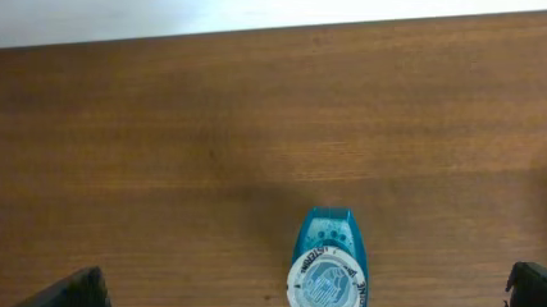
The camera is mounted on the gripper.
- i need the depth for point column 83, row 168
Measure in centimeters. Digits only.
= 38.8
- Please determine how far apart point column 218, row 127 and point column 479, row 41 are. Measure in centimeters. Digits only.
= 25.2
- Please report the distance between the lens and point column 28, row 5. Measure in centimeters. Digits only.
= 36.5
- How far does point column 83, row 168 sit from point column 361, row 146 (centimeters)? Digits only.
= 24.8
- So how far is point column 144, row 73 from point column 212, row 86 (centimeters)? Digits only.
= 6.8
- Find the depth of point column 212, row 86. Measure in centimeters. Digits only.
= 39.3
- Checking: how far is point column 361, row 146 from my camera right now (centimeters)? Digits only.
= 35.5
